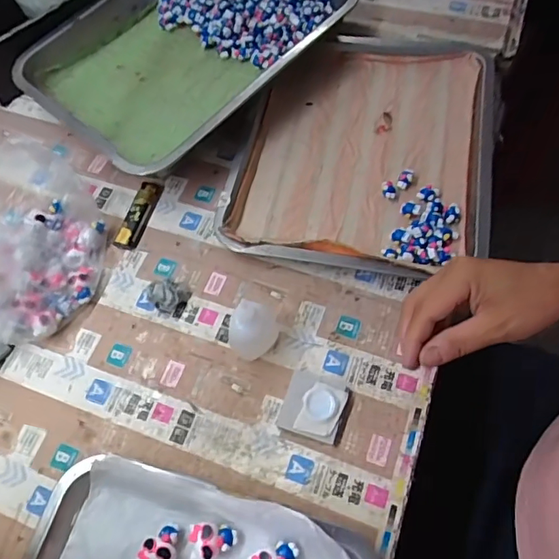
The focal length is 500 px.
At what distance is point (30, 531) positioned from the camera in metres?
0.394

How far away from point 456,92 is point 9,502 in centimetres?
59.0

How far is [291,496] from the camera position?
393 mm

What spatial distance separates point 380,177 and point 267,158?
123 mm

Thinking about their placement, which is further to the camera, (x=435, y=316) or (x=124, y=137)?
(x=124, y=137)

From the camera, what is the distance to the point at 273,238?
47.9cm

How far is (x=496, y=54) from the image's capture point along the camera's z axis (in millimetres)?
550

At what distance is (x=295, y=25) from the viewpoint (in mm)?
548

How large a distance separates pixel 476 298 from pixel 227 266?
237mm

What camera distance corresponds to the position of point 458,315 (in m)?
0.365

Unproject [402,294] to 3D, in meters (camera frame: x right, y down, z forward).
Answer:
(0.115, 0.014, 0.465)

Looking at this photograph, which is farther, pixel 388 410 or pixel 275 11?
pixel 275 11

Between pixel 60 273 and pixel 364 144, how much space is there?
340mm

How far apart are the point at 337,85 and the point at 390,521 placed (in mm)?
458

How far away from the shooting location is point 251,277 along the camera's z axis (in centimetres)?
48.7

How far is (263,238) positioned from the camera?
480mm

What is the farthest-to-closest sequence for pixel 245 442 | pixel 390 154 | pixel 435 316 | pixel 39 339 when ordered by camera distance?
pixel 390 154, pixel 39 339, pixel 245 442, pixel 435 316

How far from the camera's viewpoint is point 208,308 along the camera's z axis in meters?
0.475

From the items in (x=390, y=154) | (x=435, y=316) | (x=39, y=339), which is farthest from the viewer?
(x=390, y=154)

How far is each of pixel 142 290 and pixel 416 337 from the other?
26.8 cm

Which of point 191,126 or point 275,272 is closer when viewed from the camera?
point 275,272

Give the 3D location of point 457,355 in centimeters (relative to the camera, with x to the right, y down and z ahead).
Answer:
(12.8, 5.5, 35.8)

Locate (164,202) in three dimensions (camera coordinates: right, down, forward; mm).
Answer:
(-124, -83, 535)
